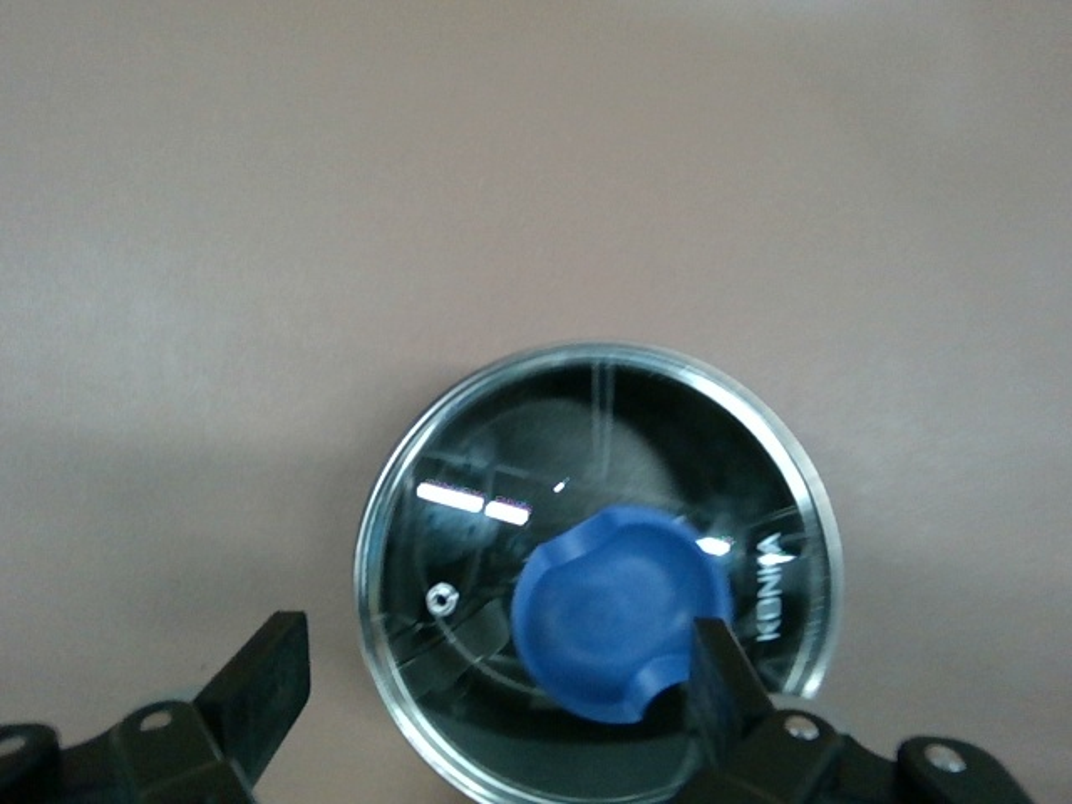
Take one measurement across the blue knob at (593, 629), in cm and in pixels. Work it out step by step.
Physical size ≈ 5.9 cm
Edges: (536, 681), (696, 538)
Apparent size = √((696 − 536)² + (681 − 538)²) = 215 px
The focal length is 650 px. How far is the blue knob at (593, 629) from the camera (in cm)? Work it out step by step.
Distance from the camera = focal length × physical size / apparent size = 650 × 5.9 / 215 = 17.8 cm
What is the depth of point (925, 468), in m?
0.322
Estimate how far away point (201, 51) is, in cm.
32.6
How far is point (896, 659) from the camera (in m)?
0.314
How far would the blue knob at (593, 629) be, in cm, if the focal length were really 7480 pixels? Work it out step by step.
Distance from the camera = focal length × physical size / apparent size = 7480 × 5.9 / 215 = 205.3 cm
